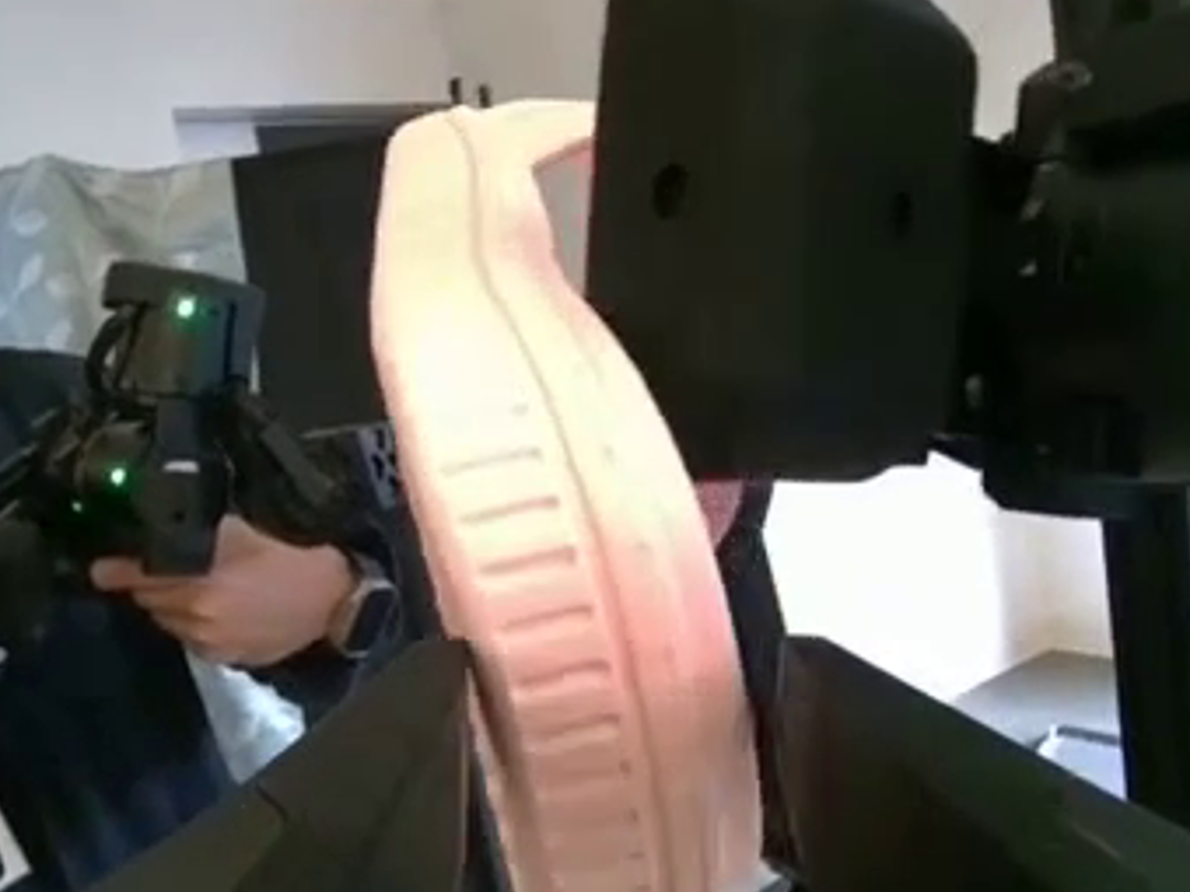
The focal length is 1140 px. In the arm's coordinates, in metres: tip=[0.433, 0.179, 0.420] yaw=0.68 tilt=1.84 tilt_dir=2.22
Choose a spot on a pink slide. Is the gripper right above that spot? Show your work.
Pink slide: at (558, 515)
Where the gripper would land: (639, 680)
Gap right in the picture ≈ -0.007 m
Gap up in the picture ≈ 0.004 m
Picture right, in the arm's axes = (cos(yaw), sin(yaw)) = (cos(0.68), sin(0.68)) = (0.778, 0.629)
Picture up, in the arm's axes = (-sin(yaw), cos(yaw)) = (-0.629, 0.778)
Move = gap right × picture right + gap up × picture up = -0.007 × (0.778, 0.629) + 0.004 × (-0.629, 0.778) = (-0.008, -0.001) m
Target = tip + move = (0.433, 0.179) + (-0.008, -0.001) = (0.425, 0.178) m
Length of the move = √((-0.008)² + (-0.001)²) = 0.008 m
Lined up (within 0.02 m)? 0.008 < 0.02, so yes
